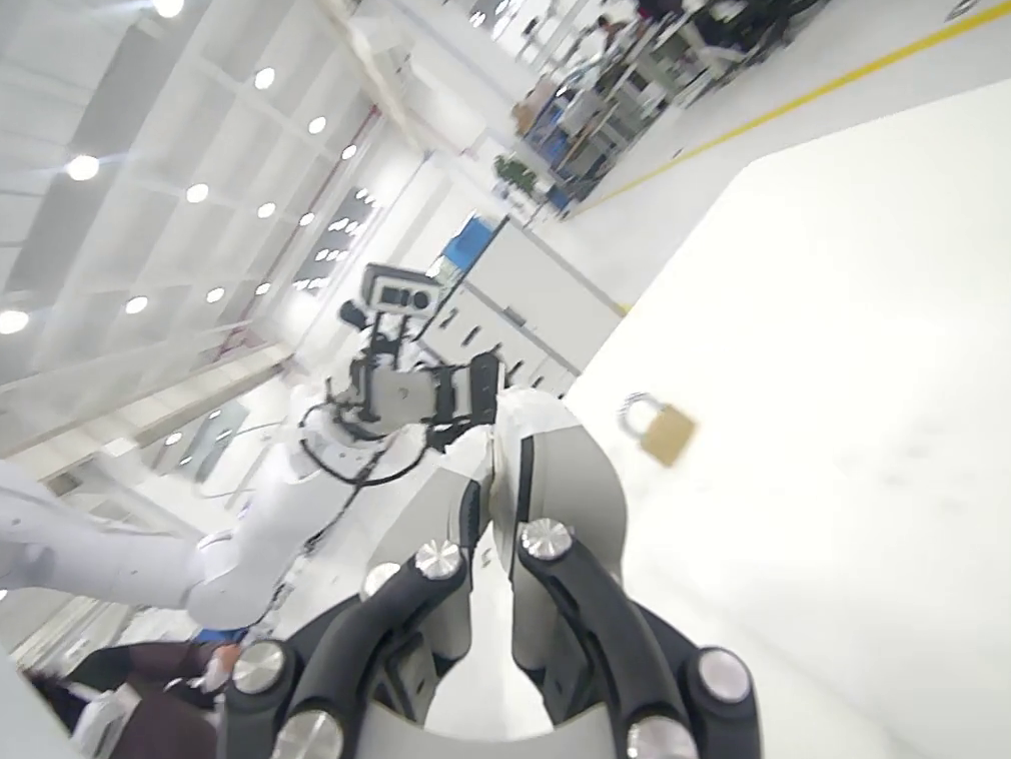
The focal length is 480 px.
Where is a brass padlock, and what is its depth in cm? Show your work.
Position in the image: (671, 431)
Edges: (641, 444), (668, 404)
Size in the image = √((668 − 641)² + (444 − 404)²) = 48 px
True size ≈ 4.0 cm
Distance from the camera = focal length × true size / size in the image = 480 × 4.0 / 48 = 40.0 cm
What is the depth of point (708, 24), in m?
4.024
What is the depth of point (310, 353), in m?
6.476
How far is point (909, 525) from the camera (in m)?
0.205
